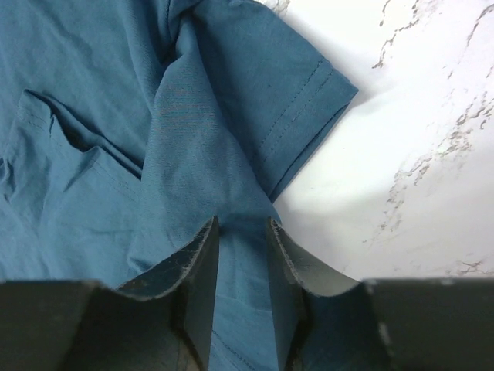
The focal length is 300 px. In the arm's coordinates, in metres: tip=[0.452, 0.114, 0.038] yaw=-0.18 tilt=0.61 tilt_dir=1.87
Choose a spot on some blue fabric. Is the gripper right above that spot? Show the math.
Blue fabric: at (157, 116)
Spot straight below the gripper: (246, 222)
Error right in the picture ≈ -0.035 m
Error up in the picture ≈ 0.055 m
Picture right, in the arm's axes = (cos(yaw), sin(yaw)) = (cos(-0.18), sin(-0.18)) = (0.984, -0.179)
Picture up, in the arm's axes = (-sin(yaw), cos(yaw)) = (0.179, 0.984)
Move = error right × picture right + error up × picture up = -0.035 × (0.984, -0.179) + 0.055 × (0.179, 0.984) = (-0.025, 0.060) m
New position = tip + move = (0.452, 0.114) + (-0.025, 0.060) = (0.427, 0.174) m
Length of the move = √((-0.025)² + 0.060²) = 0.065 m
Lined up (within 0.02 m)? 0.065 ≥ 0.02, so no
